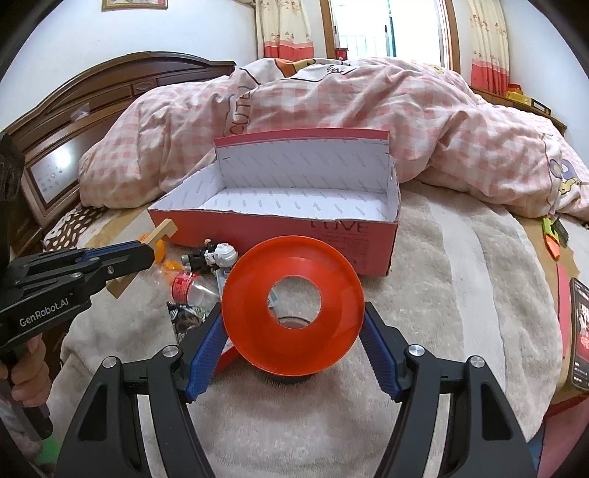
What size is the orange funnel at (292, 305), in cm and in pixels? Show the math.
Physical size ≈ 7.0 cm
Endpoints: (226, 279), (359, 332)
Size in the image = √((359 - 226)² + (332 - 279)²) = 143 px
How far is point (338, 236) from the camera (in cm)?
17.4
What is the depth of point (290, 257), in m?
0.112
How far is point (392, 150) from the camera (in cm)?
26.4
